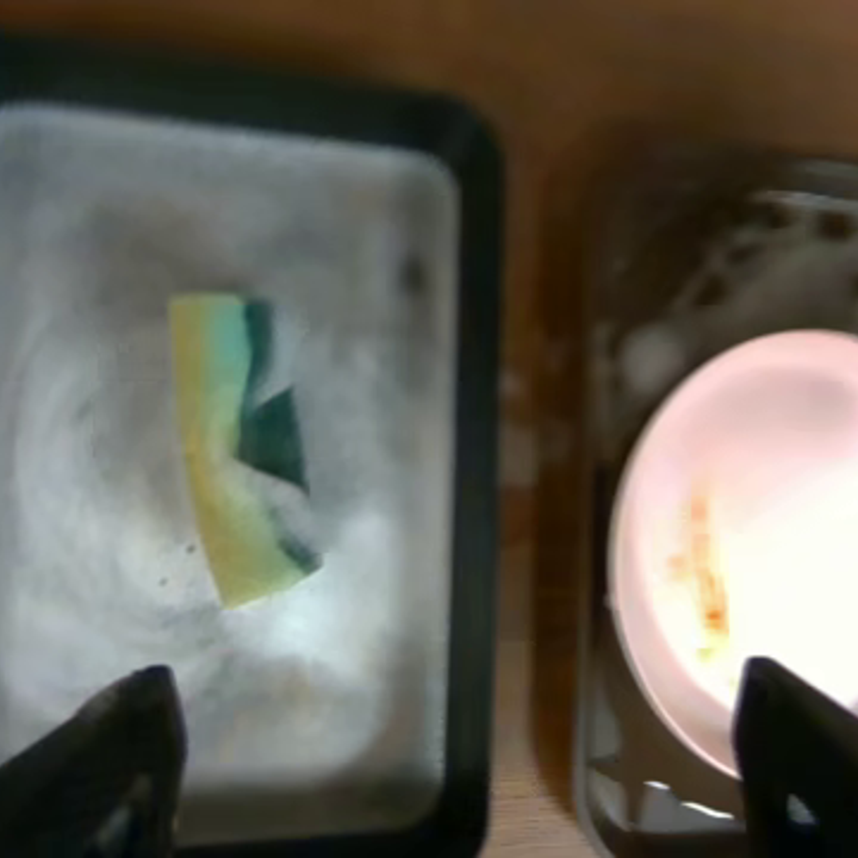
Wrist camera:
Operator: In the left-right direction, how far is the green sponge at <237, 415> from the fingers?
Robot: Left by 67mm.
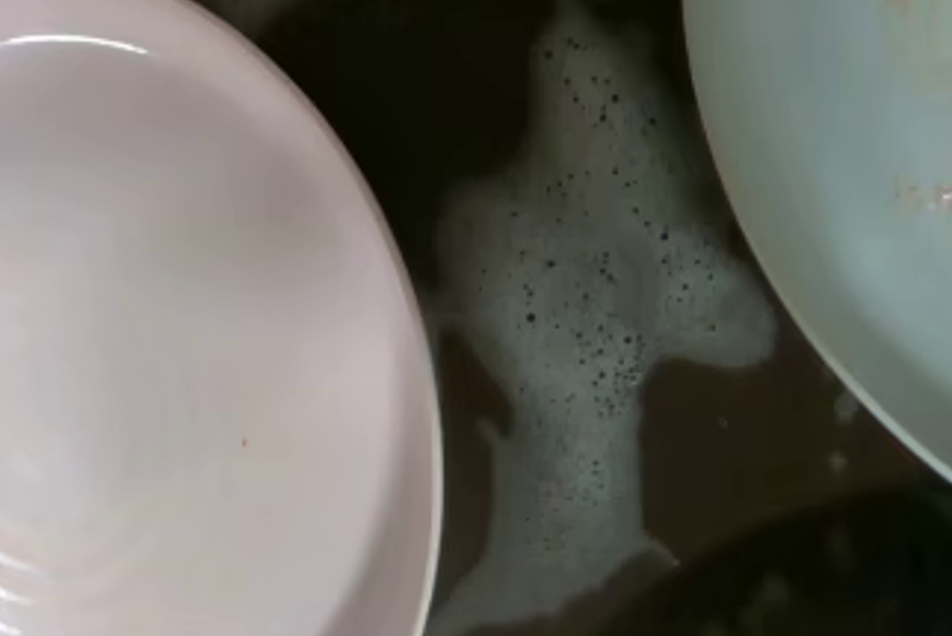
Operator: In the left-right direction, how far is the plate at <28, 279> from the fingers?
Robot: Left by 85mm.
